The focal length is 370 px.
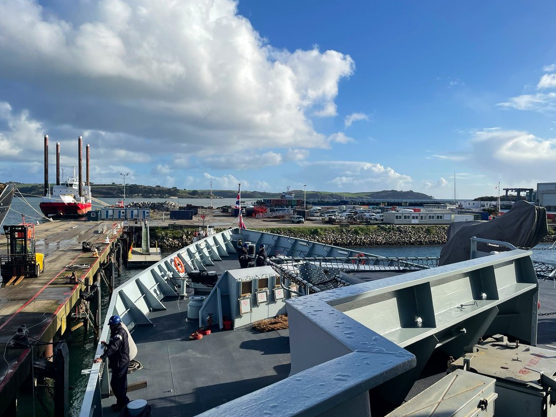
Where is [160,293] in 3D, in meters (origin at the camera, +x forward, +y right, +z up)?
(11.47, -3.65, -2.64)

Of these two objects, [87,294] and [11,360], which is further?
[87,294]

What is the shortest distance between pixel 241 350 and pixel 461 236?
18.4 feet

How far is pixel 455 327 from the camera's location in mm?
4348

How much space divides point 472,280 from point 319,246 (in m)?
13.8

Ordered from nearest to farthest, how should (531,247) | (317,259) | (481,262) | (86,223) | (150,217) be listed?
(481,262) < (531,247) < (317,259) < (86,223) < (150,217)

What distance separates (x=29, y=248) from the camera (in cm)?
1625

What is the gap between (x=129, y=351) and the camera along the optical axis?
6.68 m

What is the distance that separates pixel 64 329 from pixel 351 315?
40.0 ft

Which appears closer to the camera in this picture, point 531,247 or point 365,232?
point 531,247

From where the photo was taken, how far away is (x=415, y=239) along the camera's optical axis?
52310 mm

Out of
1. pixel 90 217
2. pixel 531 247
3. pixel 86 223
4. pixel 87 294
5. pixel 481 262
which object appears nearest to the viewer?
pixel 481 262

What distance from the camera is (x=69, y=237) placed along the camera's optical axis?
30774 millimetres

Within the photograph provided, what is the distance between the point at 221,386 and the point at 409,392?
316cm

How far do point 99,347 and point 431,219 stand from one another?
63133mm

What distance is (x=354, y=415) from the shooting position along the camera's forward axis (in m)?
1.56

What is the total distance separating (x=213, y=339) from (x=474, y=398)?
584 cm

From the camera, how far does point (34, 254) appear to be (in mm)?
16279

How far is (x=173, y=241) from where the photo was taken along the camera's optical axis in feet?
146

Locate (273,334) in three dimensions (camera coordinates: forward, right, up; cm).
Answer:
(818, -9, -279)

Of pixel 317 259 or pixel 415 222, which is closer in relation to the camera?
pixel 317 259

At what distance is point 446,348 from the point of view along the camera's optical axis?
470 centimetres

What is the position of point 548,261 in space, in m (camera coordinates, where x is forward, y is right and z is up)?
(35.76, 26.43, -5.17)
